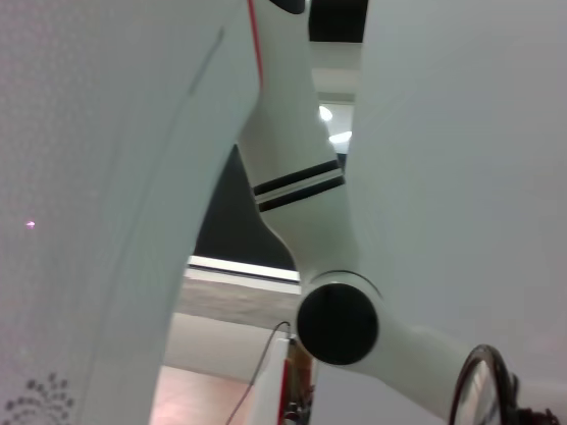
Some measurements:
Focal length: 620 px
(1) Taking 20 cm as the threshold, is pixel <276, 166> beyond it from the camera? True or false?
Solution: true
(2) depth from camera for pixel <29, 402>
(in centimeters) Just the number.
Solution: 21.9
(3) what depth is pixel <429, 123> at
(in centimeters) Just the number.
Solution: 71.6
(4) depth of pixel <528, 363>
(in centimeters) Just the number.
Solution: 65.8
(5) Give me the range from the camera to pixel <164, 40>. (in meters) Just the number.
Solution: 0.257
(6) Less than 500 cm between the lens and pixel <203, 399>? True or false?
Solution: true
